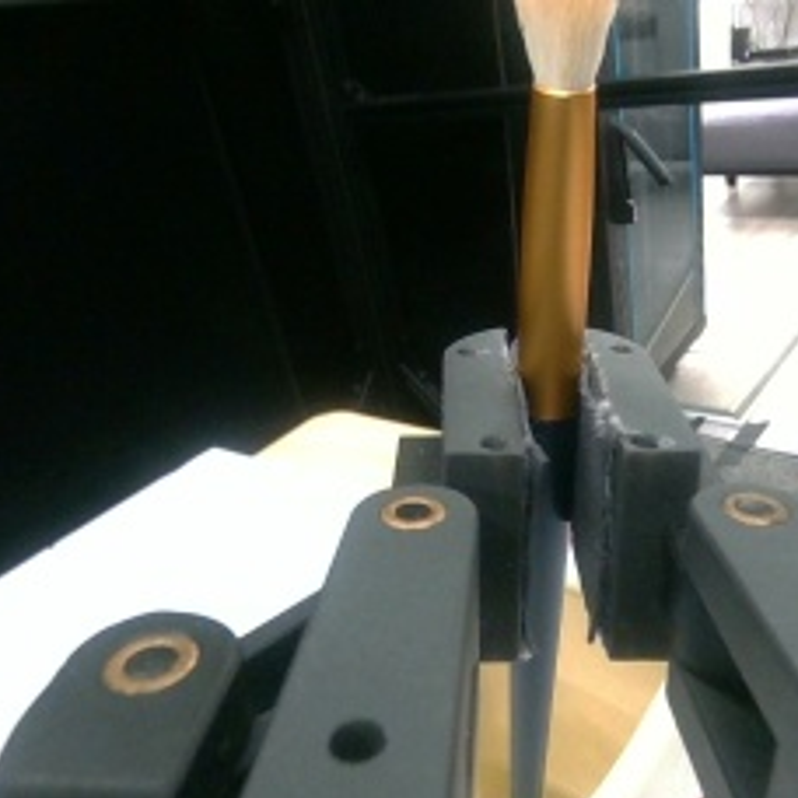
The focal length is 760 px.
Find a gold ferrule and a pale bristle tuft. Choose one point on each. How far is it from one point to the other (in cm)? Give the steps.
Gold ferrule: pixel (561, 113), depth ≈ 9.5 cm
Pale bristle tuft: pixel (554, 54), depth ≈ 9.3 cm
Difference in the image plane ≈ 0.7 cm
Depth difference = 9.5 - 9.3 = 0.2 cm
Total distance = √(difference in the image plane² + depth difference²) = √(0.7² + 0.2²) = 0.7 cm
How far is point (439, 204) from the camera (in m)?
1.329
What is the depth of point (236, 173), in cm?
123.3
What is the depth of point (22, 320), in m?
1.016
